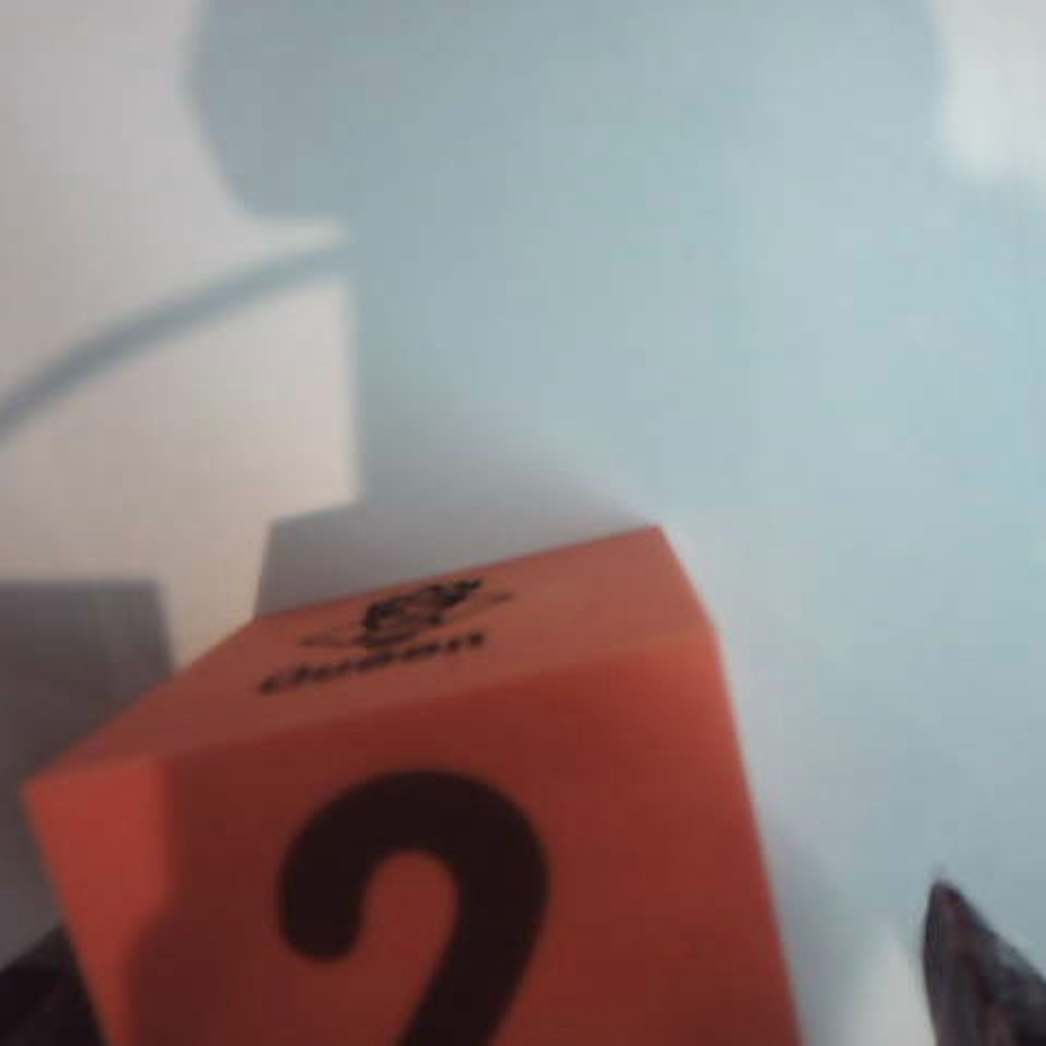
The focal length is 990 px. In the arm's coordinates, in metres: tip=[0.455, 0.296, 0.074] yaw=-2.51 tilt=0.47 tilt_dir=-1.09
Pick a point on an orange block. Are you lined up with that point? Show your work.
Orange block: at (432, 811)
Spot straight below the gripper: (530, 905)
Offset right in the picture ~ -0.006 m
Offset up in the picture ~ 0.018 m
Picture right, in the arm's axes = (cos(yaw), sin(yaw)) = (cos(-2.51), sin(-2.51)) = (-0.807, -0.590)
Picture up, in the arm's axes = (-sin(yaw), cos(yaw)) = (0.590, -0.807)
Move = offset right * picture right + offset up * picture up = -0.006 * (-0.807, -0.590) + 0.018 * (0.590, -0.807) = (0.015, -0.011) m
Target = tip + move = (0.455, 0.296) + (0.015, -0.011) = (0.470, 0.285) m
Distance to move = sqrt(0.015**2 + (-0.011)**2) = 0.019 m
Lined up (within 0.02 m)? 0.019 < 0.02, so yes
